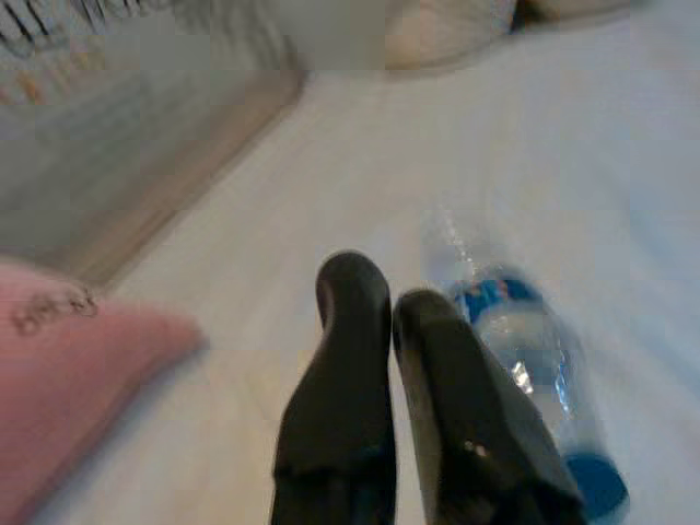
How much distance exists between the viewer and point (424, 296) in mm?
92

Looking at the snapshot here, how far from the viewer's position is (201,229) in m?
0.545

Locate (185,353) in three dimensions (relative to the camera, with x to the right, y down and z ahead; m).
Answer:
(-0.128, 0.066, 0.344)

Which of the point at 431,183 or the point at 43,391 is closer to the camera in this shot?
the point at 43,391

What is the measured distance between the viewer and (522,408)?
0.065 metres

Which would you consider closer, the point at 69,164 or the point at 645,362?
the point at 645,362

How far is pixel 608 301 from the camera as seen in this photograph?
27.0 cm

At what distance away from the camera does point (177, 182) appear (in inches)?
25.58

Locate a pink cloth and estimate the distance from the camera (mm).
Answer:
[67,371], 264 mm

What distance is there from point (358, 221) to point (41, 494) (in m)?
0.315

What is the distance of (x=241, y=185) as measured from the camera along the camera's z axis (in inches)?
24.49

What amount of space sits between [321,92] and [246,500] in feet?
2.727

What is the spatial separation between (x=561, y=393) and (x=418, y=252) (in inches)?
7.44

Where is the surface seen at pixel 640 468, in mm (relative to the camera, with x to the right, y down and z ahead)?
(126, 87, 194)

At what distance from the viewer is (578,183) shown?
38.0cm

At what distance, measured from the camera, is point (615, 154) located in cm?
39.8

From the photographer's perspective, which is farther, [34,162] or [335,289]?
[34,162]

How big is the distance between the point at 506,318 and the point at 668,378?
3.44 inches
